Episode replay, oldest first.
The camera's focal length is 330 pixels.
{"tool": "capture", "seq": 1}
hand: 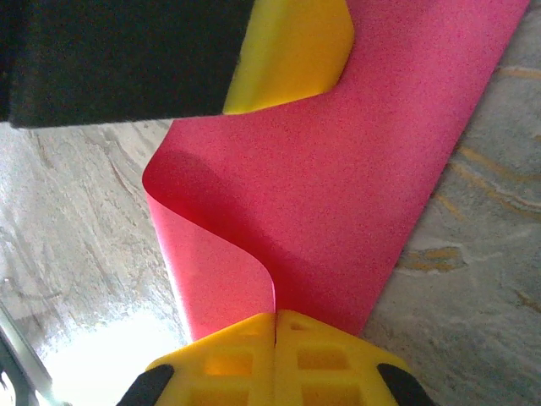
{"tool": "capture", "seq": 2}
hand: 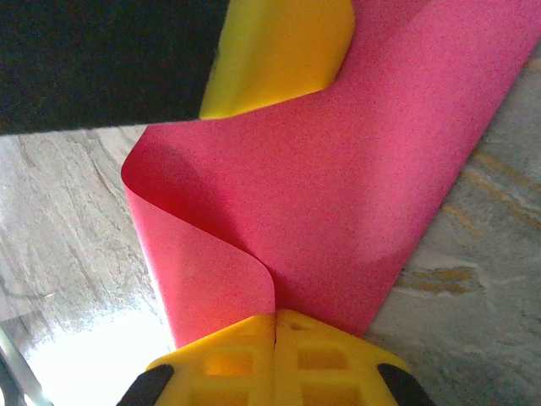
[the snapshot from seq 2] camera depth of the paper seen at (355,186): 3.0 inches
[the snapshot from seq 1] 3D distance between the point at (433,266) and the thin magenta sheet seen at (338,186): 1.2 inches
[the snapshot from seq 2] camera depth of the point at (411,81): 2.6 inches
